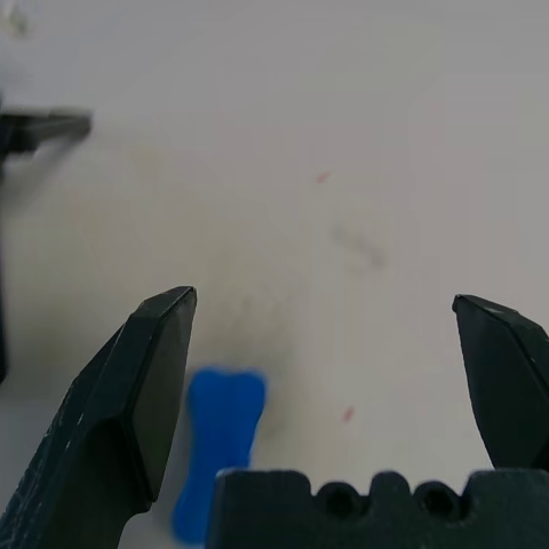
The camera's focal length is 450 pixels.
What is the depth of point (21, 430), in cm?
17.1
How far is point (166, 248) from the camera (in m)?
0.22
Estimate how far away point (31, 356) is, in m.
0.19
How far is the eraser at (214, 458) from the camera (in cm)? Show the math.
True size ~ 2.2 cm
Edge pixels: (189, 455), (250, 463)
Size in the image = sqrt((250 - 189)**2 + (463 - 455)**2) = 62 px
Depth = focal length * true size / size in the image = 450 * 2.2 / 62 = 16.0 cm
